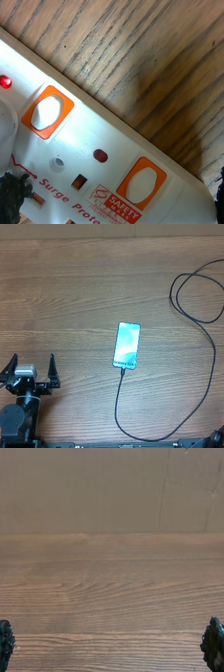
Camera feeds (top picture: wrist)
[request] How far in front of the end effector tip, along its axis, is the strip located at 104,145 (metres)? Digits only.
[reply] 0.008
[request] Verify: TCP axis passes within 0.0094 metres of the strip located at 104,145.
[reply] no
